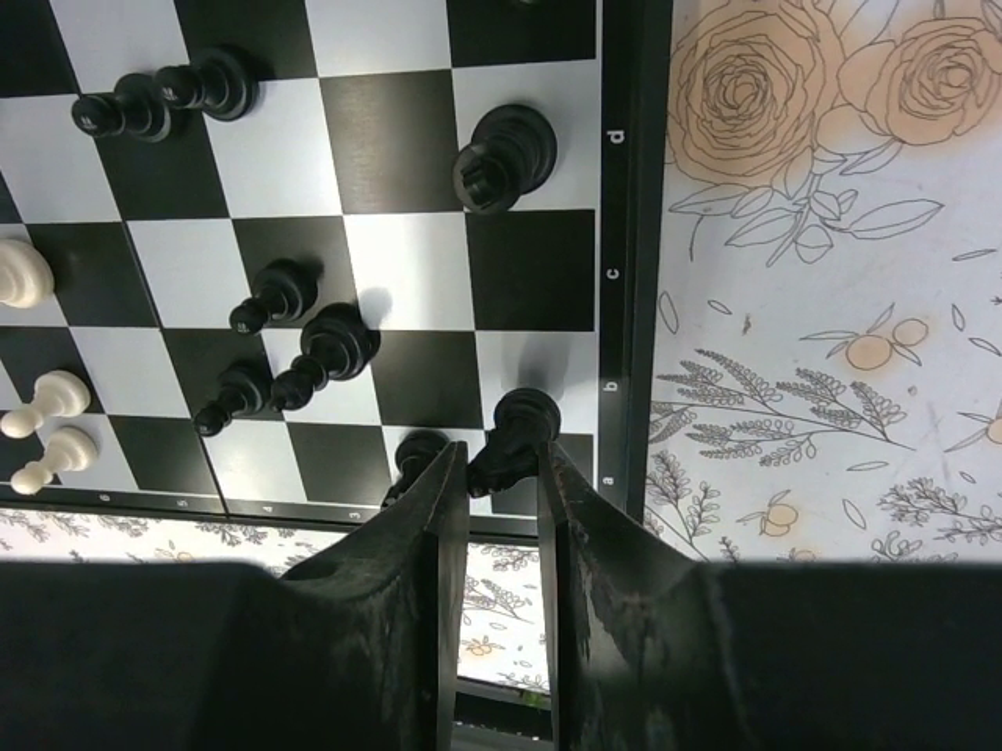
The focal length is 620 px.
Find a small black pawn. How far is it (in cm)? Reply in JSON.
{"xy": [284, 288], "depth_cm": 16.1}
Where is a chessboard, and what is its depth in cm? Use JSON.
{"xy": [154, 235], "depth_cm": 16.6}
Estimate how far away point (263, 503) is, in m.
0.209
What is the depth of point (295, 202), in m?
0.155
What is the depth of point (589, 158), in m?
0.139
